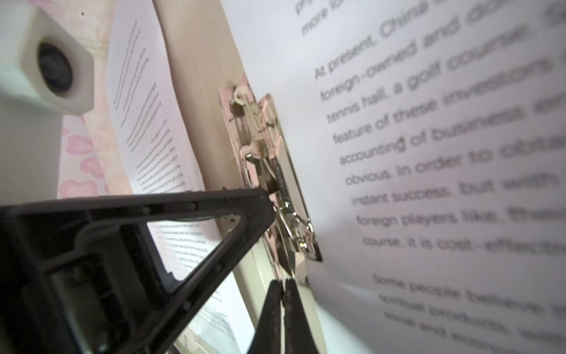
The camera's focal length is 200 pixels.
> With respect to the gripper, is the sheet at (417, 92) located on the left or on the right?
right
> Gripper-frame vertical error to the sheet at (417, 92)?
up 8.3 cm
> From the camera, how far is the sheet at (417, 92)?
roughly 5.0 cm
